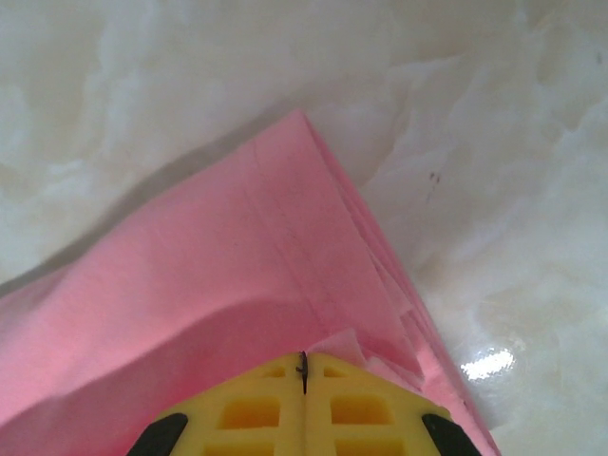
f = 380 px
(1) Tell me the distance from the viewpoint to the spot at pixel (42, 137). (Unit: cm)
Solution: 13.4 centimeters.
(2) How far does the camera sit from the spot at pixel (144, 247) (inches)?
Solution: 5.0 inches.
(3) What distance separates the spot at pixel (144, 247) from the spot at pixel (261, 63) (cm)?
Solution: 7.4 centimeters.
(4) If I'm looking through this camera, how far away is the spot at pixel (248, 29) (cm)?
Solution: 12.4 centimeters.
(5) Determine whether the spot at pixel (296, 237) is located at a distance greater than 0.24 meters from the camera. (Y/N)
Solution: N.
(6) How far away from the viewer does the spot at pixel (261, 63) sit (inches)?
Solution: 4.9 inches.
